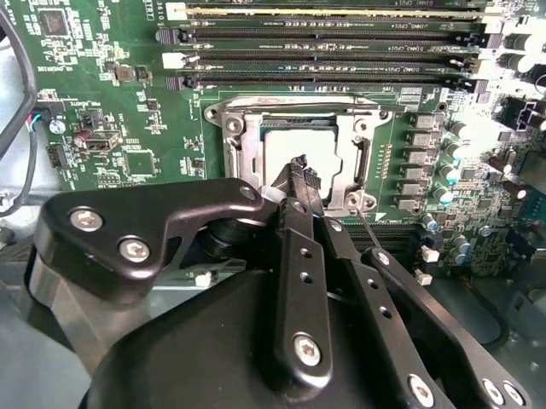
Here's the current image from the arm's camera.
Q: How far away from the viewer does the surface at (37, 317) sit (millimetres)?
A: 77 millimetres
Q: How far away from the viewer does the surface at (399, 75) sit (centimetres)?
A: 17.4 centimetres
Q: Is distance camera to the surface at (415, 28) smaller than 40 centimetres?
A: yes
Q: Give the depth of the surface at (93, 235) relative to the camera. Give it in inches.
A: 2.7 inches
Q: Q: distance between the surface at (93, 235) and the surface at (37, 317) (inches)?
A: 1.1 inches
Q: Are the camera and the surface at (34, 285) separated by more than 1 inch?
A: yes
